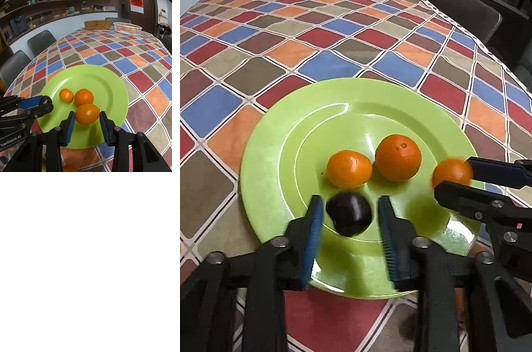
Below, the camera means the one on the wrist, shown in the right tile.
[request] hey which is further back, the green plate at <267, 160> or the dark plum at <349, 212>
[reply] Of the pair the green plate at <267, 160> and the dark plum at <349, 212>, the one farther out is the green plate.
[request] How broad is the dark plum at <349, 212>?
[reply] The physical width of the dark plum at <349, 212> comes out to 0.8in.
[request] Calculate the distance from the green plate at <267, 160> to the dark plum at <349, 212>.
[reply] The 3D distance between the green plate at <267, 160> and the dark plum at <349, 212> comes to 3.7in.
